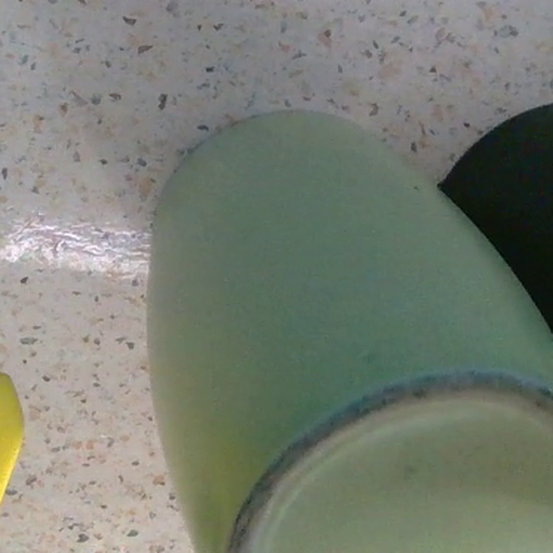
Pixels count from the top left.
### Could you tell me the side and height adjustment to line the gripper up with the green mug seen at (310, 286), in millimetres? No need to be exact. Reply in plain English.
1 millimeter to the right and 22 millimeters up, roughly.

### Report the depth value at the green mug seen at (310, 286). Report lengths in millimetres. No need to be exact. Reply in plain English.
86 millimeters.

